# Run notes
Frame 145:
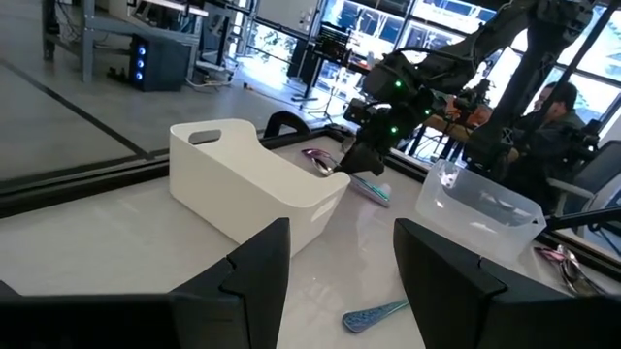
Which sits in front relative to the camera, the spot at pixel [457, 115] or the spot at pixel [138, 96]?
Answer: The spot at pixel [457, 115].
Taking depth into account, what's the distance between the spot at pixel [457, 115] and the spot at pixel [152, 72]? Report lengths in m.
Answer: 2.56 metres.
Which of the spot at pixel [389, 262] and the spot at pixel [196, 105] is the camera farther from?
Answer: The spot at pixel [196, 105].
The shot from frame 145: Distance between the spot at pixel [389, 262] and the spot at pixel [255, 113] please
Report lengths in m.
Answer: 3.05 metres.
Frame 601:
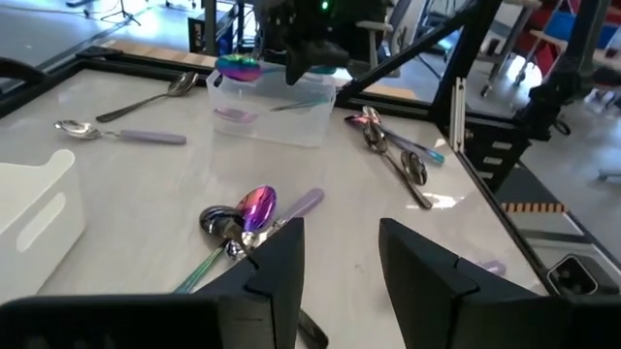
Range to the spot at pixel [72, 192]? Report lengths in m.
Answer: 0.28 metres.
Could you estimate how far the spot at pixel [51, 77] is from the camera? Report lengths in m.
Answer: 0.51 metres.
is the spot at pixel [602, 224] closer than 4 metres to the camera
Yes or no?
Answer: Yes.
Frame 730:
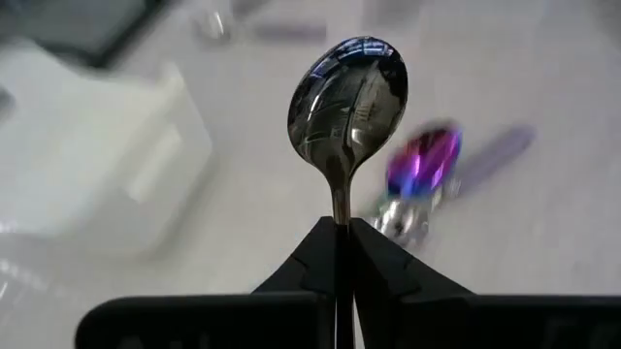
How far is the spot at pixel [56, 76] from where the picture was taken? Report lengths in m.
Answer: 0.28 metres.
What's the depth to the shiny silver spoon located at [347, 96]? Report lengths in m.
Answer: 0.09 metres.
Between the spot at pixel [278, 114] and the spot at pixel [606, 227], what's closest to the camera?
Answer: The spot at pixel [606, 227].
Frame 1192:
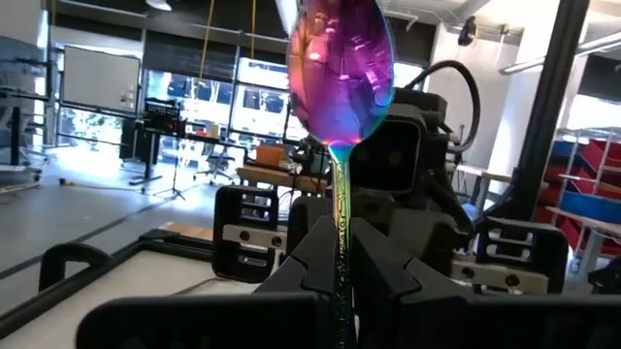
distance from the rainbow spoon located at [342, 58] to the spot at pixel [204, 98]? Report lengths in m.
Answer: 4.26 metres.
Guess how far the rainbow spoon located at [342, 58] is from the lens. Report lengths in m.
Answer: 0.09 metres.
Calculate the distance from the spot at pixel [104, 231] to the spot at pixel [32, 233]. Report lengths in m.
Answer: 0.42 metres.
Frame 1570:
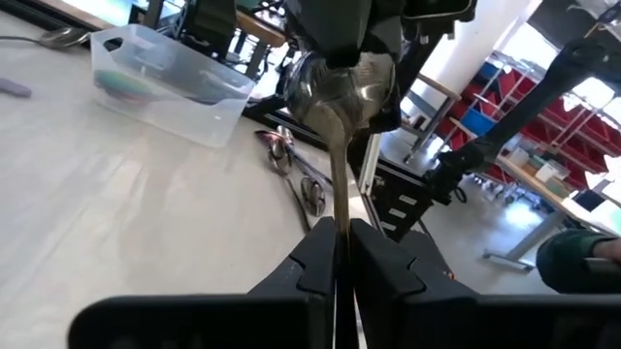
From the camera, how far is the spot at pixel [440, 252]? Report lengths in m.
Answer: 2.48 metres.
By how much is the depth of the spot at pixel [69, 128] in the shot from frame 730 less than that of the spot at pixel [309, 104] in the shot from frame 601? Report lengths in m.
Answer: 0.20 metres.
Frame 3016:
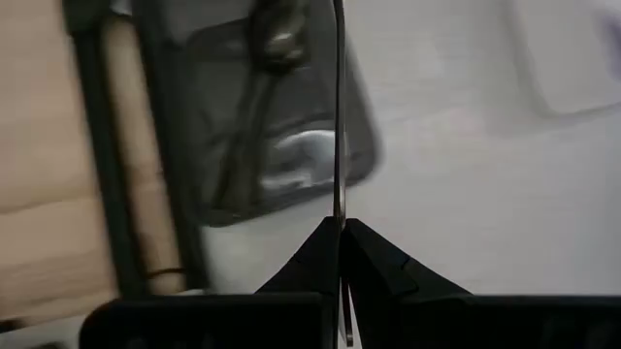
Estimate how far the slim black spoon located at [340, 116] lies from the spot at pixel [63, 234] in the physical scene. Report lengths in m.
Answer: 0.26 metres.
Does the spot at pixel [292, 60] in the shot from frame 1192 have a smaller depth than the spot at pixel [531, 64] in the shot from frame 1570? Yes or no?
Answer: Yes.
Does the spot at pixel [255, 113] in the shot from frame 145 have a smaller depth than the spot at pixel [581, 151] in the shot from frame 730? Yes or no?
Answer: No.
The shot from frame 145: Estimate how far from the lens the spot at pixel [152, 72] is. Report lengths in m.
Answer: 2.81 metres.
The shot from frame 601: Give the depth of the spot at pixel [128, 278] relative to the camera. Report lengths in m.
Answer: 0.29 metres.
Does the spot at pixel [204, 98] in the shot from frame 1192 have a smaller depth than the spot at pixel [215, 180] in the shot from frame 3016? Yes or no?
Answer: No.
